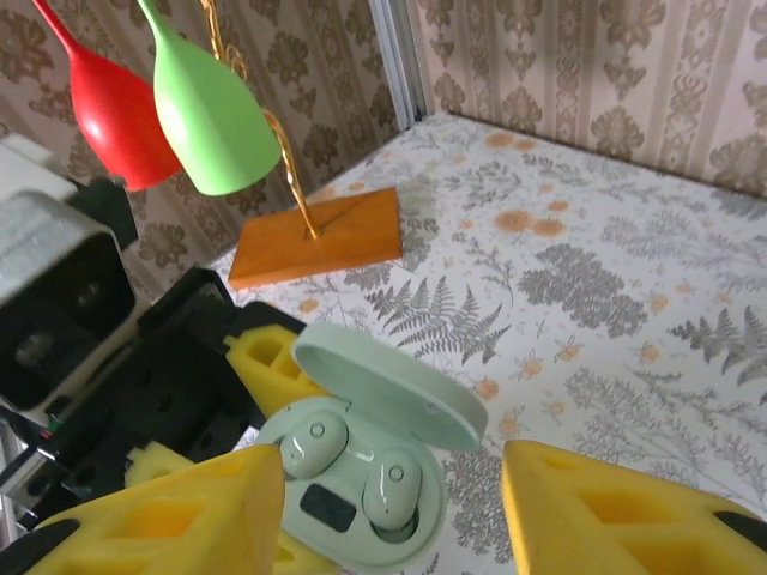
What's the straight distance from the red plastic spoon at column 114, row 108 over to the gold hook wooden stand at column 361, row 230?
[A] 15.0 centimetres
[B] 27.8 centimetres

[B] 27.8 centimetres

